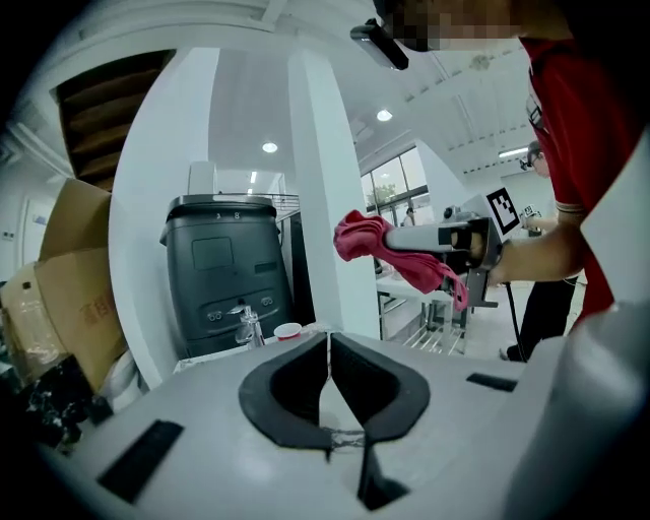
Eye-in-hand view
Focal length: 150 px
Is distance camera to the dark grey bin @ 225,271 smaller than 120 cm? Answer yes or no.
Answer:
yes
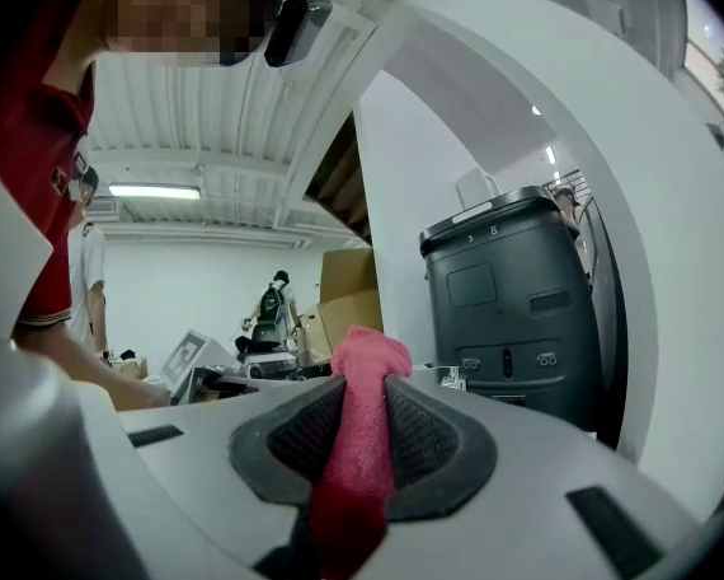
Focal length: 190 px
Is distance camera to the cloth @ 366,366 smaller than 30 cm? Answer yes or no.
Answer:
yes
